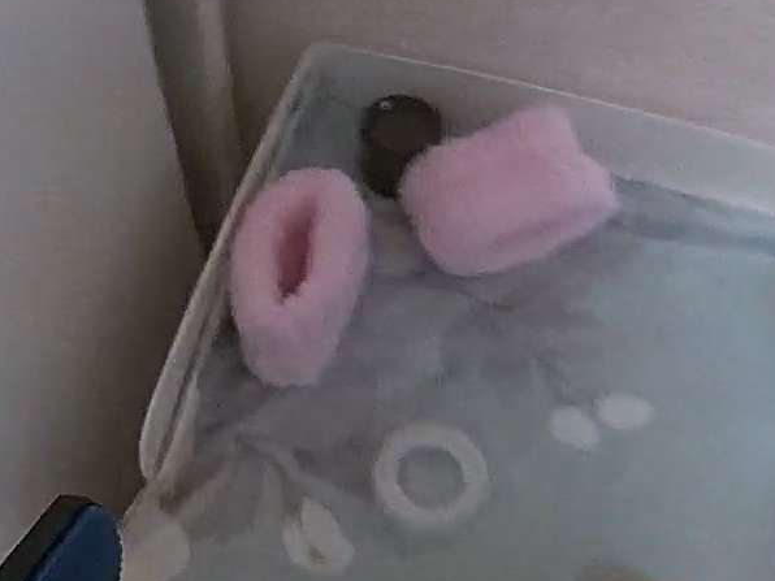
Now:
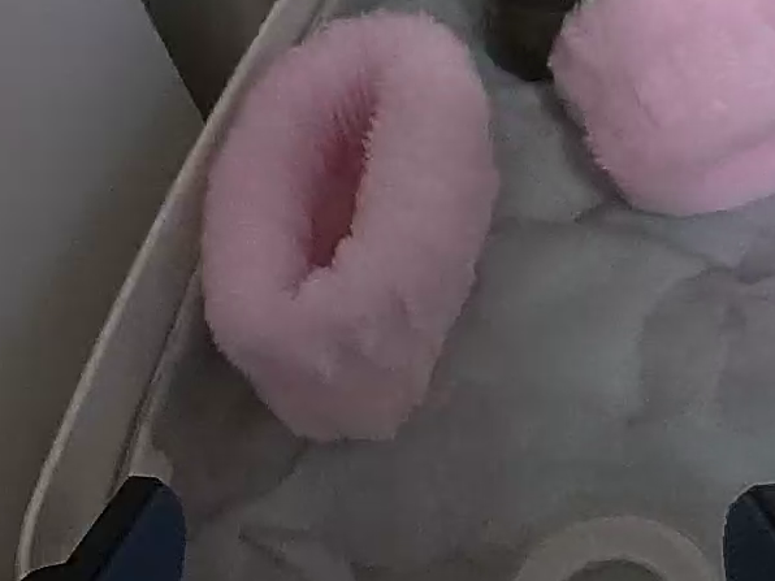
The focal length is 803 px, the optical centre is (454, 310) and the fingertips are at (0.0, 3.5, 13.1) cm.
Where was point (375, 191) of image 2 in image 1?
[314, 259]
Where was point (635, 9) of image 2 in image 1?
[445, 164]
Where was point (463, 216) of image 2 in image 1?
[355, 274]
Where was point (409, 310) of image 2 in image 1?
[329, 319]
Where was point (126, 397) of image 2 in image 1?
[186, 360]
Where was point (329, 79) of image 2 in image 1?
[290, 201]
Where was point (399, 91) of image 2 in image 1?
[326, 210]
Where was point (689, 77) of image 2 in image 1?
[473, 203]
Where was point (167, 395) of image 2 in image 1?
[204, 361]
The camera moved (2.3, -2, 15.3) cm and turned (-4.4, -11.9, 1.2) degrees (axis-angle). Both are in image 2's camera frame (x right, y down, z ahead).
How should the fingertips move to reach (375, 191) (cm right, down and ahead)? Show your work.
Same point in image 1: (314, 259)
Lens distortion: small
With the camera's turn undone = (314, 259) rotated by (4.4, 11.9, -1.2) degrees = (480, 199)
Parallax in x = 480 - 375 = 105 px
Pixels from centre = 480 - 454 = 26 px
Depth = (focal length × move right - pixels from centre × move ahead) / parallax = (803 × 2.3 - 26 × 15.3) / 105 = (1846.9 - 397.8) / 105 = 1449.1 / 105 = 13.8 cm
Right of the camera = (x - centre x) × depth / focal length = (375 - 454) × 13.8 / 803 = -1.4 cm
Down from the camera = (y - centre y) × depth / focal length = (191 - 310) × 13.8 / 803 = -2.0 cm
From the fingertips = (right, down, depth) - fingertips = (-1.4, -2.0, 13.8) - (0.0, 3.5, 13.1) = (-1.4, -5.5, 0.7) cm
If I closed now, would that point be between the fingertips? no
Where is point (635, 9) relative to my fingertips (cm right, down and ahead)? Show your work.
Same point in image 1: (445, 164)
Lens distortion: too large to triangulate
Estimated depth ≈ 16.4 cm
Right of the camera ≈ 3.9 cm
Down from the camera ≈ -6.6 cm
From the fingertips = (right, down, depth) - fingertips = (3.9, -6.6, 16.4) - (0.0, 3.5, 13.1) = (3.9, -10.1, 3.3) cm
If I closed now, would that point be between the fingertips? no
